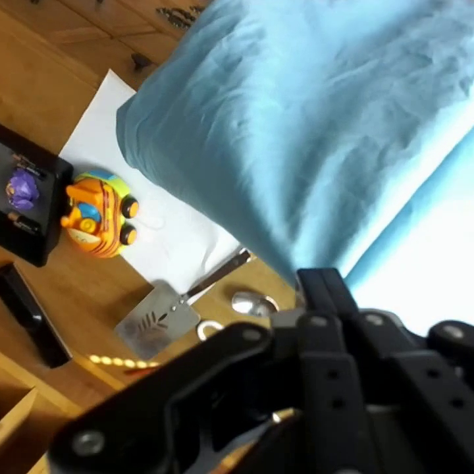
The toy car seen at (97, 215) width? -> 8.4 cm.
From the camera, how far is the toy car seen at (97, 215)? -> 62.4 cm.
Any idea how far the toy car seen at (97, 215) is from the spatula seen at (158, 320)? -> 18.6 cm.
